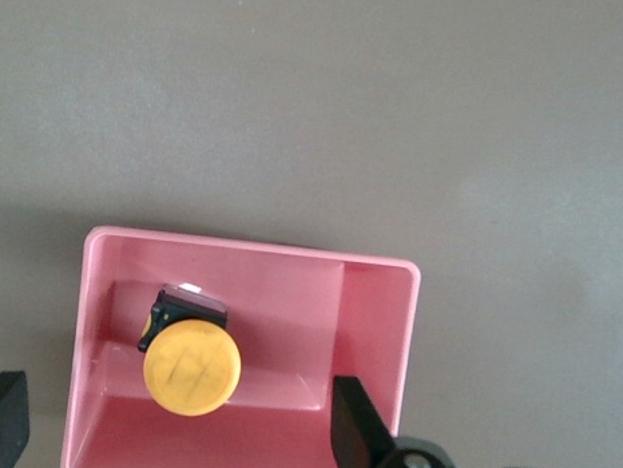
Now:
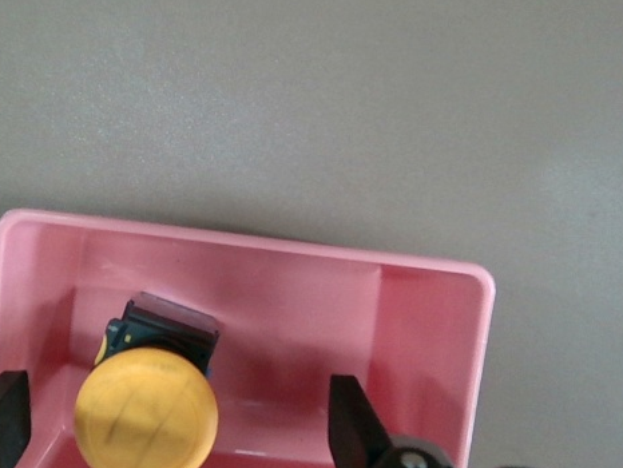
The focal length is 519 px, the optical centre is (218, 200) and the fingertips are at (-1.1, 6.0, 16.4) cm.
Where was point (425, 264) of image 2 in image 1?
[375, 260]
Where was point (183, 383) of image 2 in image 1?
[219, 342]
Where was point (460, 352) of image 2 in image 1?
[398, 324]
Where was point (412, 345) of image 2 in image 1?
[365, 320]
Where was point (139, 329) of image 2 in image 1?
[175, 310]
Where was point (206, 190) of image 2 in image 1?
[214, 206]
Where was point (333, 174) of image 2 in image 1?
[309, 193]
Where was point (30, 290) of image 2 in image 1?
[97, 284]
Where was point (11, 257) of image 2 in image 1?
[93, 261]
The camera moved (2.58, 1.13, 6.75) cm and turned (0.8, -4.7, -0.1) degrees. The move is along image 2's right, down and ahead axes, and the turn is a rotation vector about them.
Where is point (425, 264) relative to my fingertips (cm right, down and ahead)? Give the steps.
In image 1: (375, 260)
Lens distortion: small
Without the rotation = (375, 260) rotated by (-0.8, 4.7, 0.1) degrees = (423, 270)
Parallax in y = 270 − 264 = 6 px, too small to triangulate
Depth ≈ 15.3 cm
Right of the camera = (x − centre x) × depth / focal length = (425 − 218) × 15.3 / 519 = 6.1 cm
Down from the camera = (y − centre y) × depth / focal length = (264 − 200) × 15.3 / 519 = 1.9 cm
Offset = (right, down, depth) − fingertips = (6.1, 1.9, 15.3) − (-1.1, 6.0, 16.4) = (7.2, -4.1, -1.1) cm
Would the fingertips close on that exact spot? no
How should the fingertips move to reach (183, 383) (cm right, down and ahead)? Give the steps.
In image 1: (219, 342)
Lens distortion: small
Without the rotation = (219, 342) rotated by (-0.8, 4.7, 0.1) degrees = (262, 350)
Parallax in x = 262 − 183 = 79 px
Pixels from centre = 262 − 218 = 44 px
Depth = (focal length × move right − pixels from centre × move ahead) / parallax = (519 × 2.58 − 44 × 6.75) / 79 = (1339.02 − 297) / 79 = 1042.02 / 79 = 13.2 cm
Right of the camera = (x − centre x) × depth / focal length = (183 − 218) × 13.2 / 519 = -0.9 cm
Down from the camera = (y − centre y) × depth / focal length = (383 − 200) × 13.2 / 519 = 4.7 cm
Offset = (right, down, depth) − fingertips = (-0.9, 4.7, 13.2) − (-1.1, 6.0, 16.4) = (0.2, -1.3, -3.2) cm
Would the fingertips close on that exact spot? maybe
